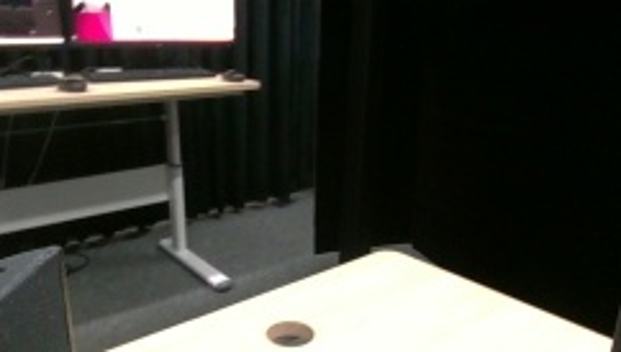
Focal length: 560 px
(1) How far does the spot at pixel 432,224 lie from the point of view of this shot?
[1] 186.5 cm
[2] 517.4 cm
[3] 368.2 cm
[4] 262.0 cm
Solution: [1] 186.5 cm
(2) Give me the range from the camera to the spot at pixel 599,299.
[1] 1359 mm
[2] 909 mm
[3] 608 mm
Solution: [1] 1359 mm
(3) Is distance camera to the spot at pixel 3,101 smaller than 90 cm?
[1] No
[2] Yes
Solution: [1] No
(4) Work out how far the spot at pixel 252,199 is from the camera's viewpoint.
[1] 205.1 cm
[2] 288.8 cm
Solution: [2] 288.8 cm
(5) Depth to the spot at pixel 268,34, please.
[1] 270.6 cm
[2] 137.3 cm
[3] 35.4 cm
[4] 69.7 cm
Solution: [1] 270.6 cm
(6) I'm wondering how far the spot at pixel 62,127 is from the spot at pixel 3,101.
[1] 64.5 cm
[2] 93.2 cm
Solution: [1] 64.5 cm
